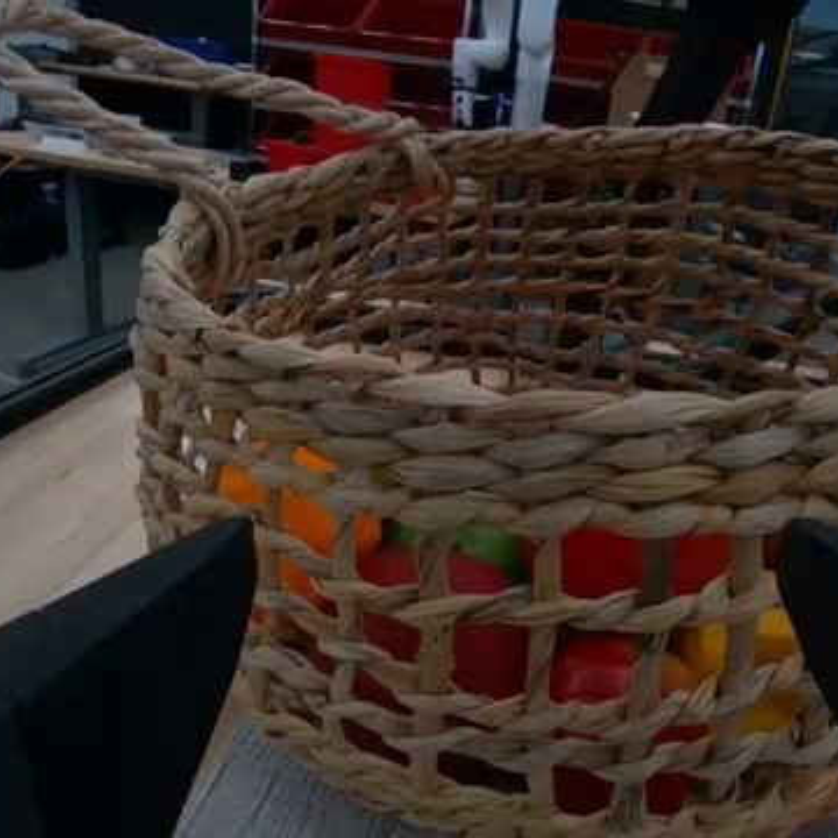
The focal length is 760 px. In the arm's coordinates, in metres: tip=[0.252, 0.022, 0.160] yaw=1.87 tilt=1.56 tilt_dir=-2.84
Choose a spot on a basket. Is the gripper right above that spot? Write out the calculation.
Basket: at (608, 466)
Going straight down, the gripper lands: below the image
Gap right in the image ≈ 0.019 m
Gap up in the image ≈ 0.043 m
Image right, in the arm's axes = (cos(yaw), sin(yaw)) = (cos(1.87), sin(1.87)) = (-0.295, 0.956)
Image up, in the arm's axes = (-sin(yaw), cos(yaw)) = (-0.956, -0.295)
Move = gap right · image right + gap up · image up = 0.019 · (-0.295, 0.956) + 0.043 · (-0.956, -0.295) = (-0.047, 0.005) m
Target = tip + move = (0.252, 0.022) + (-0.047, 0.005) = (0.205, 0.027) m
Length of the move = √((-0.047)² + 0.005²) = 0.047 m
Lined up (within 0.02 m)? 0.047 ≥ 0.02, so no
